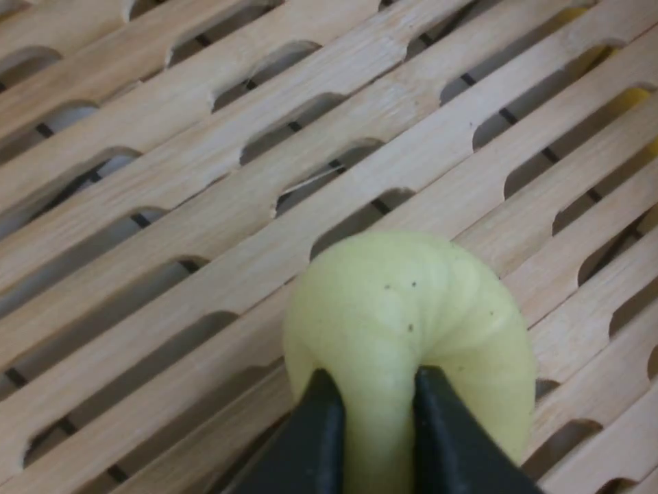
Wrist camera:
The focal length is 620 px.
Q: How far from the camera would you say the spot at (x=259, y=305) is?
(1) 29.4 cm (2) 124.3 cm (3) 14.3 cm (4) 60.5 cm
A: (3) 14.3 cm
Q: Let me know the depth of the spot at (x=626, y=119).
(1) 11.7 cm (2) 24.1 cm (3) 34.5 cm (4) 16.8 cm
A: (4) 16.8 cm
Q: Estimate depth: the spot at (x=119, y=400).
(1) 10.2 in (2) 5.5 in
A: (2) 5.5 in
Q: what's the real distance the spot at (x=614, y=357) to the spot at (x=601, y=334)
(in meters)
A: 0.006 m
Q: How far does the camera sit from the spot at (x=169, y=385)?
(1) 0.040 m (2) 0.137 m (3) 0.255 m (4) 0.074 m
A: (2) 0.137 m
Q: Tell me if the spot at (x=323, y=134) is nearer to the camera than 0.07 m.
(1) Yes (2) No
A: (2) No
